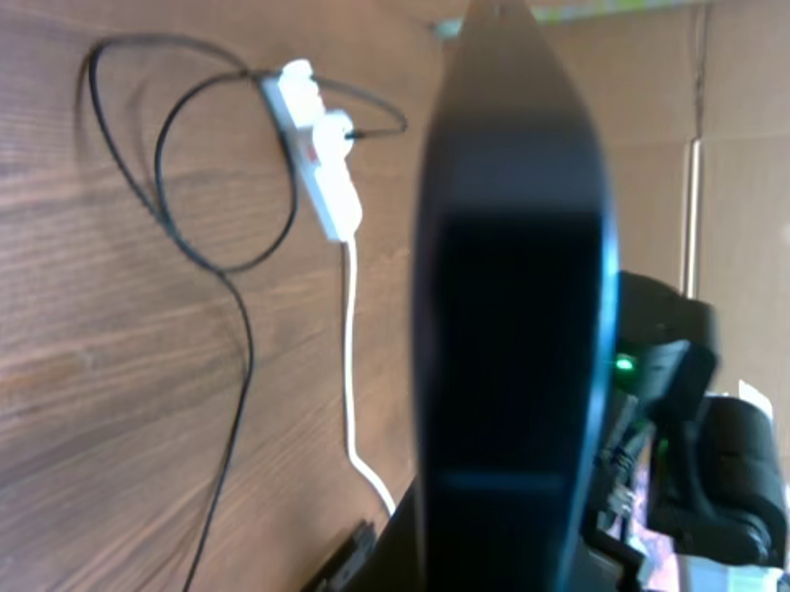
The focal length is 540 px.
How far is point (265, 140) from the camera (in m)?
0.558
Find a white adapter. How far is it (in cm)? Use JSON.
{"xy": [316, 129], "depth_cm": 55.8}
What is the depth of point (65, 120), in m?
0.370
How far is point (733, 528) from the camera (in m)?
0.265
